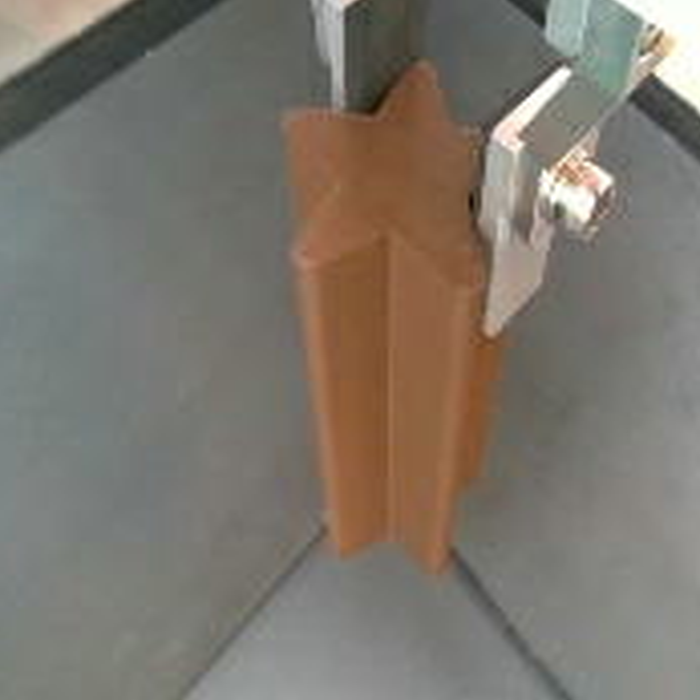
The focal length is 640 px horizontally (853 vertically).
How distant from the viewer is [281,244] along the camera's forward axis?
33.3cm

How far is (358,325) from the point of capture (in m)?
0.136

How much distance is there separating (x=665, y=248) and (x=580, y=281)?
0.137 feet

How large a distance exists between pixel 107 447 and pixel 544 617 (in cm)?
23.0

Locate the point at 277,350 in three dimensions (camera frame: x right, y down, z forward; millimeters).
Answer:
(-38, 0, 338)

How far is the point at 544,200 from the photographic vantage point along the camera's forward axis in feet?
0.369

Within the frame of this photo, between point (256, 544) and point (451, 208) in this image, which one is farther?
point (256, 544)

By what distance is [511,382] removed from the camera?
33.5 cm

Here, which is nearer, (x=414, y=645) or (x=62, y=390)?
(x=62, y=390)

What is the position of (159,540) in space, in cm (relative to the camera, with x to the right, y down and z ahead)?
(-9.3, 7.1, 31.9)

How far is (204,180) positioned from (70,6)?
0.408 m

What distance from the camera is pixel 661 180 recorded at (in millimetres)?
294

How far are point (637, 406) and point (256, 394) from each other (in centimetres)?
19.3

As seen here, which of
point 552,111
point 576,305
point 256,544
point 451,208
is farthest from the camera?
point 256,544

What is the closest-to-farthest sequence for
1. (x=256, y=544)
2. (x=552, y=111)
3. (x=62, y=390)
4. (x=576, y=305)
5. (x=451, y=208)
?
(x=552, y=111)
(x=451, y=208)
(x=62, y=390)
(x=576, y=305)
(x=256, y=544)

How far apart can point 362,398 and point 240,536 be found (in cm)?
21.0

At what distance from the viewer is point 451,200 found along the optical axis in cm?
13.1

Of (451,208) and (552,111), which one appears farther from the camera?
(451,208)

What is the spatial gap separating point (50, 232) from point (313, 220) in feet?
0.632

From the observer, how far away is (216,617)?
33.9cm

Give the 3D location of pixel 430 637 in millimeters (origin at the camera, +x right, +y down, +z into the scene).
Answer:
(45, 120, 349)

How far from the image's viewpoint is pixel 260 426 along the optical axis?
0.339m

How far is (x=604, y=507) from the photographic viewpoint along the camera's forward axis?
0.312m
